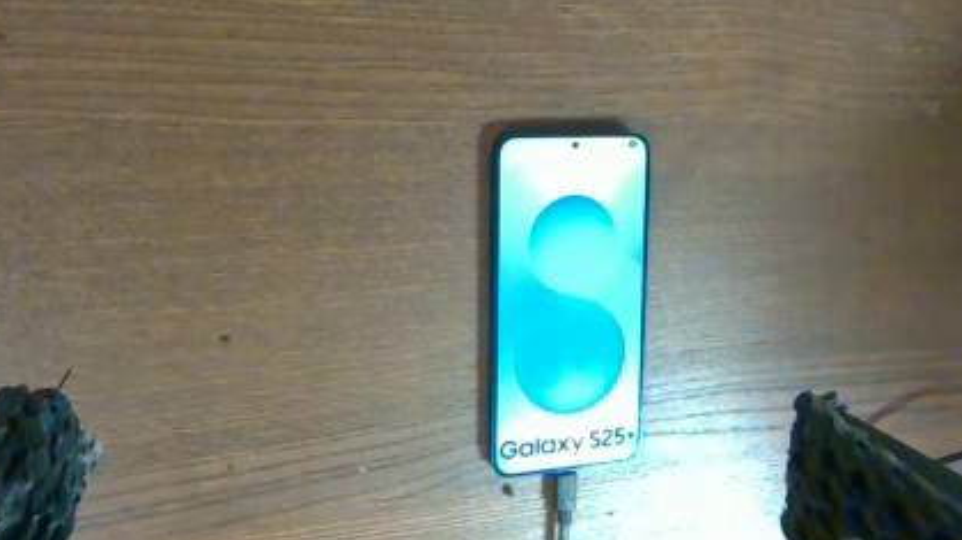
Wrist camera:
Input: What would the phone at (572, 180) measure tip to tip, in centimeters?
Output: 15.6 centimeters
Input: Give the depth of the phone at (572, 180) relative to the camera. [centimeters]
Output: 33.7 centimeters
